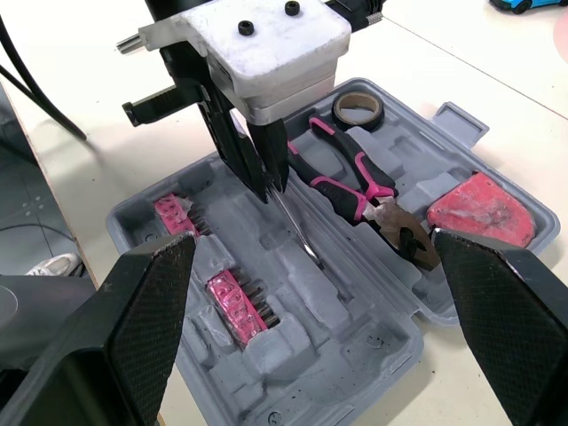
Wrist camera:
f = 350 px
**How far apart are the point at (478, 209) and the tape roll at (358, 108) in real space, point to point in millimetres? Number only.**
137

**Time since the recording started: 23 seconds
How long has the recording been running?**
23 seconds

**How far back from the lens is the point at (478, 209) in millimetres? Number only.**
228

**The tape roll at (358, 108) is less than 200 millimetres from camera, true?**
No

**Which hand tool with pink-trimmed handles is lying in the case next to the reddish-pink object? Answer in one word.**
Pliers

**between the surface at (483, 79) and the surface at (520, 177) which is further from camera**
surface at (483, 79)

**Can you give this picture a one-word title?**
Toolkit

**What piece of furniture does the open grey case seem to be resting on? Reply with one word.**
Table

